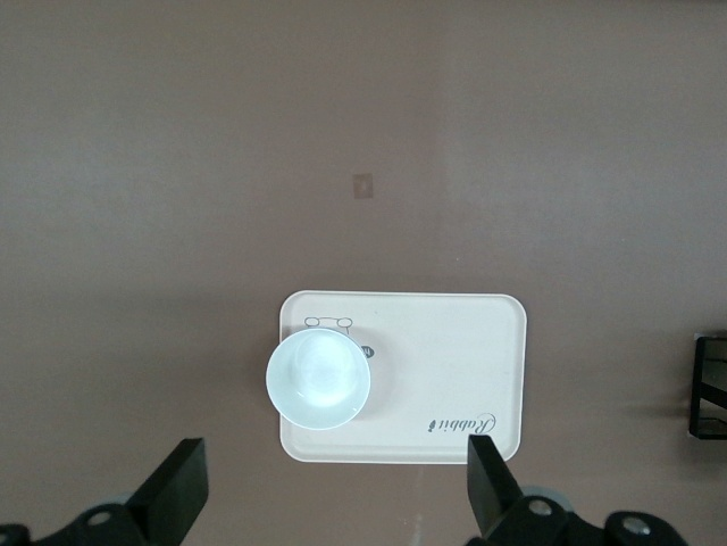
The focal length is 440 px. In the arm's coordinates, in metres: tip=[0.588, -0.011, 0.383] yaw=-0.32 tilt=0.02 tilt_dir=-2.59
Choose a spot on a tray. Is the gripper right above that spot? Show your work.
Tray: pixel (445, 353)
Where the gripper would land: (362, 296)
Error right in the image ≈ 0.103 m
Error up in the image ≈ -0.073 m
Image right, in the arm's axes = (cos(yaw), sin(yaw)) = (cos(-0.32), sin(-0.32)) = (0.949, -0.315)
Image up, in the arm's axes = (-sin(yaw), cos(yaw)) = (0.315, 0.949)
Move = error right × image right + error up × image up = 0.103 × (0.949, -0.315) + (-0.073) × (0.315, 0.949) = (0.075, -0.102) m
New position = tip + move = (0.588, -0.011) + (0.075, -0.102) = (0.663, -0.113) m
Length of the move = √(0.075² + (-0.102)²) = 0.127 m
Lined up (within 0.02 m)? 0.127 ≥ 0.02, so no
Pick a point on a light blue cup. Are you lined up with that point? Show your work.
Light blue cup: pixel (319, 375)
Where the gripper would land: (362, 296)
Error right in the image ≈ -0.055 m
Error up in the image ≈ -0.095 m
Image right, in the arm's axes = (cos(yaw), sin(yaw)) = (cos(-0.32), sin(-0.32)) = (0.949, -0.315)
Image up, in the arm's axes = (-sin(yaw), cos(yaw)) = (0.315, 0.949)
Move = error right × image right + error up × image up = -0.055 × (0.949, -0.315) + (-0.095) × (0.315, 0.949) = (-0.082, -0.073) m
New position = tip + move = (0.588, -0.011) + (-0.082, -0.073) = (0.506, -0.084) m
Length of the move = √((-0.082)² + (-0.073)²) = 0.110 m
Lined up (within 0.02 m)? 0.110 ≥ 0.02, so no
